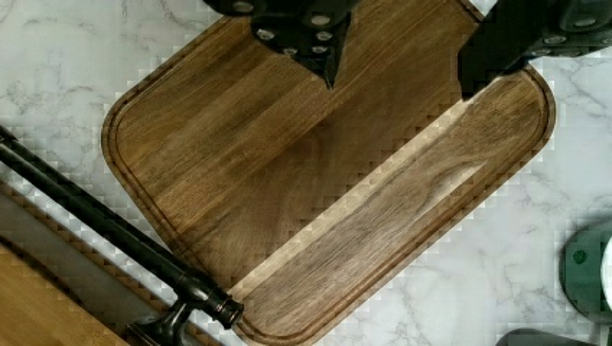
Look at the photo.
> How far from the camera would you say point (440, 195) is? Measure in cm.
43.8 centimeters
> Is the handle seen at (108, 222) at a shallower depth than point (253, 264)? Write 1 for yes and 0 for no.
1
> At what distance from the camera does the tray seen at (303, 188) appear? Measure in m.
0.439 meters
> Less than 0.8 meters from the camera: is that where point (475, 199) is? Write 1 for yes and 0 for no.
1
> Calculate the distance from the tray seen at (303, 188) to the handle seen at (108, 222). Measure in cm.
17.6 centimeters
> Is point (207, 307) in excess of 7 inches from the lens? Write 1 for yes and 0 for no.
1
